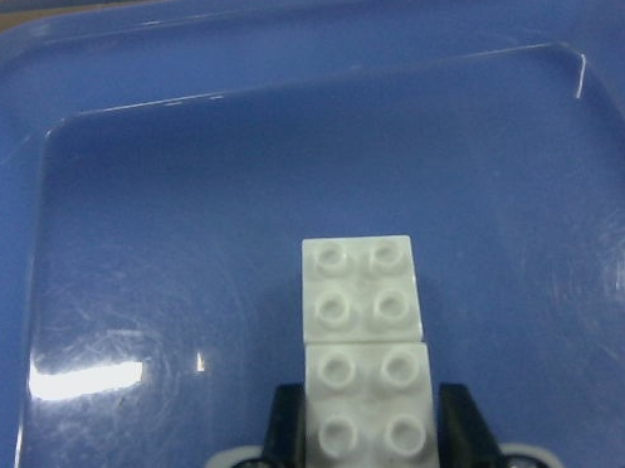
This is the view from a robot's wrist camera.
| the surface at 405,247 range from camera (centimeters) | 17.1 |
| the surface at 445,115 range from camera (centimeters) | 22.4 |
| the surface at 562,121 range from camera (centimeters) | 22.0 |
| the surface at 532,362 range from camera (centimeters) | 17.2 |
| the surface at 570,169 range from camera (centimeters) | 20.8 |
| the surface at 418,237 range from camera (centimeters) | 19.6 |
